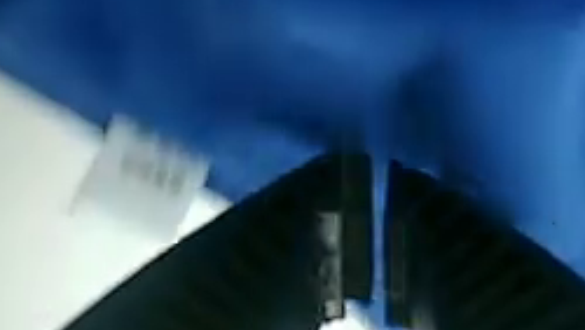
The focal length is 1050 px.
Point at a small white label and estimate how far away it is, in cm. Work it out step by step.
Location: (139, 169)
Endpoints: (92, 162), (189, 209)
Apparent size = sqrt((189 - 92)^2 + (209 - 162)^2) = 108 px
True size ≈ 1.6 cm
Distance from the camera = focal length * true size / apparent size = 1050 * 1.6 / 108 = 15.6 cm
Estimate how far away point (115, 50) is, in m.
0.145
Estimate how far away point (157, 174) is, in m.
0.155
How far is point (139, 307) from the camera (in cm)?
10.2
